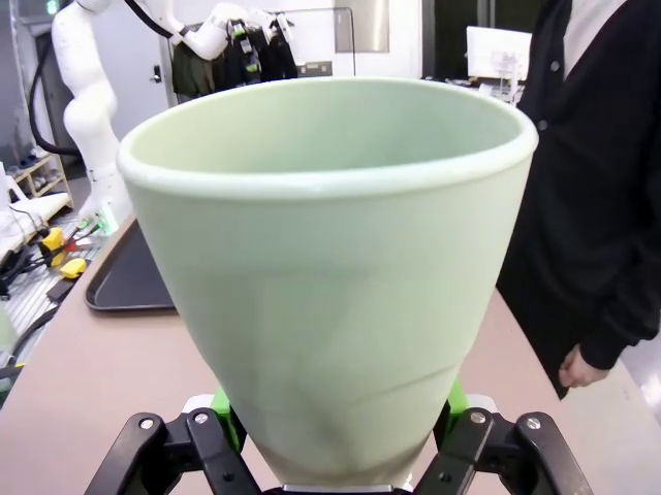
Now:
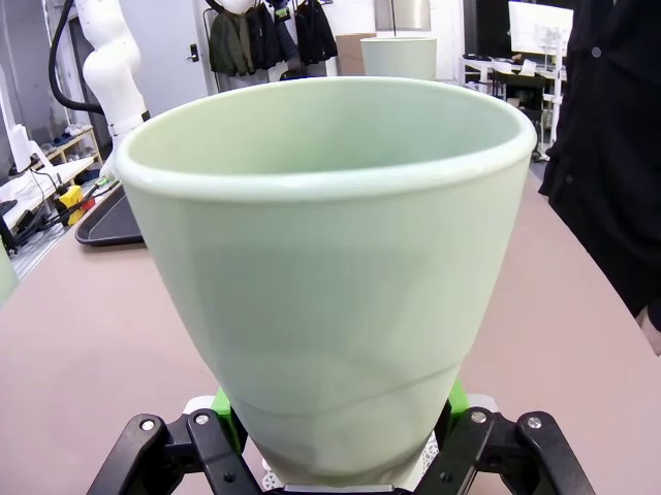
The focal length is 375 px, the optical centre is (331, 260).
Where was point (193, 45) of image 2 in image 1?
[156, 67]
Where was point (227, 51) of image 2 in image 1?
[190, 73]
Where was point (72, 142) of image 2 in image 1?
[39, 165]
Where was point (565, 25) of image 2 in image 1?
[522, 49]
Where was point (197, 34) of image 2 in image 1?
[160, 55]
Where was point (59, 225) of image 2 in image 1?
[43, 266]
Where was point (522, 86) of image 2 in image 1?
hidden
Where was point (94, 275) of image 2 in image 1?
[112, 342]
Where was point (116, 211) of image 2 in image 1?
[116, 275]
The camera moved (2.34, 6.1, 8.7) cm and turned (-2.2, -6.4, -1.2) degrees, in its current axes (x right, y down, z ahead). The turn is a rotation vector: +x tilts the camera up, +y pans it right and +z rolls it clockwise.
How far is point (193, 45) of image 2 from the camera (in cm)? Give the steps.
Match in image 1: (156, 67)
Lens distortion: too large to triangulate
Estimated depth: about 336.1 cm
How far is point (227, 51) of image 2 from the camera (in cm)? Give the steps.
Match in image 1: (190, 73)
Lens distortion: too large to triangulate
Estimated depth: about 331.2 cm
